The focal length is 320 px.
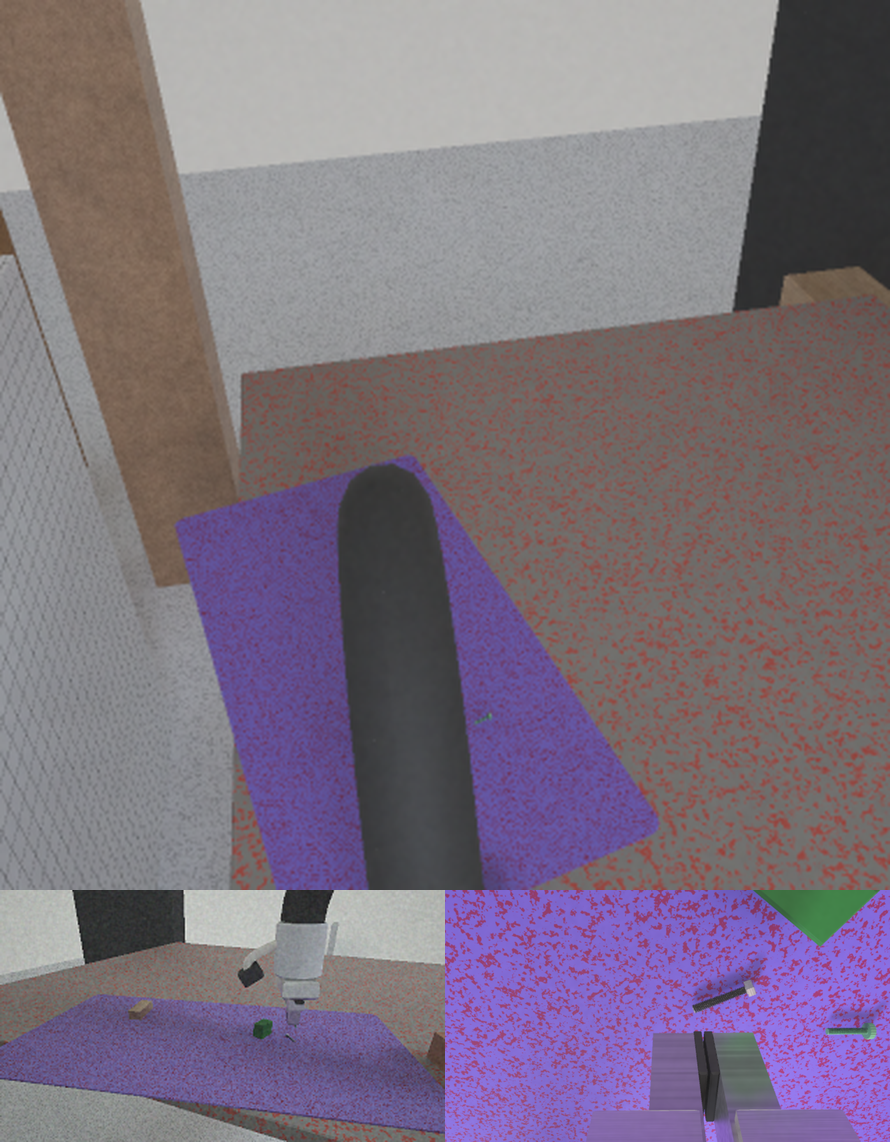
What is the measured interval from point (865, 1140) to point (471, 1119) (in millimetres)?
231

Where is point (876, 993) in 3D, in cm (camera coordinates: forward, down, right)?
(13.3, -0.9, 8.6)

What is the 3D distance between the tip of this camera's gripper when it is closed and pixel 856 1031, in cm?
8.4

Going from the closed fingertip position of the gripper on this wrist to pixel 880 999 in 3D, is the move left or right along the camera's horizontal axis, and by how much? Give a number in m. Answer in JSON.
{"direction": "right", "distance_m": 0.079}

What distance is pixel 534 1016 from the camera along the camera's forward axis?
137mm

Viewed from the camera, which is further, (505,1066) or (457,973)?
(505,1066)

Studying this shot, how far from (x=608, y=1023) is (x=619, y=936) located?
0.134 feet

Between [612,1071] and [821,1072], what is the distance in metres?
0.10

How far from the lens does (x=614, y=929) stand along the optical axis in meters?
0.12

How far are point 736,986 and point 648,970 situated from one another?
0.118ft

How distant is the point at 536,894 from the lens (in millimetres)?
108

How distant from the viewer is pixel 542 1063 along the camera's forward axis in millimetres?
154

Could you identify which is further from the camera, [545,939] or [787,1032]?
[787,1032]

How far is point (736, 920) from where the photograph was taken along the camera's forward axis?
4.48 inches

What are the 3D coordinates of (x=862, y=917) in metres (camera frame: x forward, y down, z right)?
(0.114, -0.035, 0.070)

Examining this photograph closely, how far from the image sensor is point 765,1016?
13.9cm

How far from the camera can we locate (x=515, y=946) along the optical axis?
118 millimetres

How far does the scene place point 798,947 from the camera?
4.74 inches

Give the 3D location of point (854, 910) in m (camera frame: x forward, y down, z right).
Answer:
(0.085, -0.028, 0.050)

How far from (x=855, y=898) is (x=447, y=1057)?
174 millimetres

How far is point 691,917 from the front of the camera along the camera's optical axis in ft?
0.37

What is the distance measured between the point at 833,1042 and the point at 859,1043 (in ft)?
0.04

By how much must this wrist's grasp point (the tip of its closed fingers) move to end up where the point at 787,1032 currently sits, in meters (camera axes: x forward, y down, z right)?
(0.049, -0.004, 0.044)
